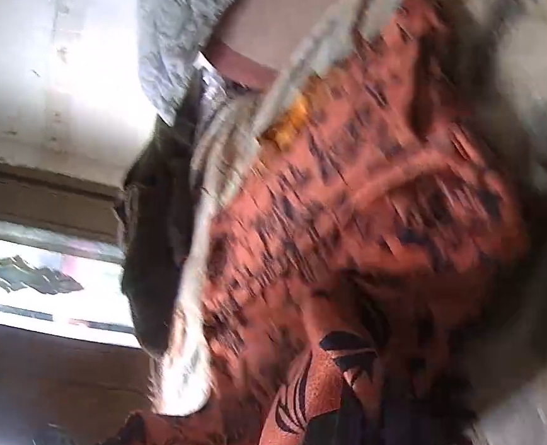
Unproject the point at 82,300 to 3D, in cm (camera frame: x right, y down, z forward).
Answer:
(-71.3, 25.1, 127.5)

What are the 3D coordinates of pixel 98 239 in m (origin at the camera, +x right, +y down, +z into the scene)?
(-0.681, 0.041, 1.389)

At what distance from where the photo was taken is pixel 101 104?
3.967 ft

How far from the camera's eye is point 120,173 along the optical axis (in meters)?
1.50

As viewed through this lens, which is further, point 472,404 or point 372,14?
point 372,14

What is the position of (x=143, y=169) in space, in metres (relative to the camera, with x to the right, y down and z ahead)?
(-0.323, -0.135, 0.911)

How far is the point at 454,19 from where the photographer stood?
0.26 metres

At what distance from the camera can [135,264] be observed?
0.85 meters

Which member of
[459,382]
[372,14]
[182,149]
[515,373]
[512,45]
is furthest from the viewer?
[182,149]

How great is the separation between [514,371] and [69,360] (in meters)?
1.36

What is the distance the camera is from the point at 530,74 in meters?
0.18

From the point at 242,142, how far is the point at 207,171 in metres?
0.15

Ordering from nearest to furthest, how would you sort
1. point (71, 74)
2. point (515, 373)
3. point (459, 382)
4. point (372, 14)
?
point (515, 373) → point (459, 382) → point (372, 14) → point (71, 74)

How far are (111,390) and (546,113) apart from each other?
1.38 metres

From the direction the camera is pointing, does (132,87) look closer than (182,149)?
No

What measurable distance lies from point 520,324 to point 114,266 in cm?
143.3

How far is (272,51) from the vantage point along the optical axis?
667mm

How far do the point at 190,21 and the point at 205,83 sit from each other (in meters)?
0.30

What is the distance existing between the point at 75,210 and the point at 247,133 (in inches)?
40.11

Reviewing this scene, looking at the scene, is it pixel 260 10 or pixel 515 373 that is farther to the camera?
pixel 260 10

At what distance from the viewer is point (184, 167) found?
2.930 ft

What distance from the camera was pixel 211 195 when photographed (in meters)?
0.73

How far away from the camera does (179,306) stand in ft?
2.53
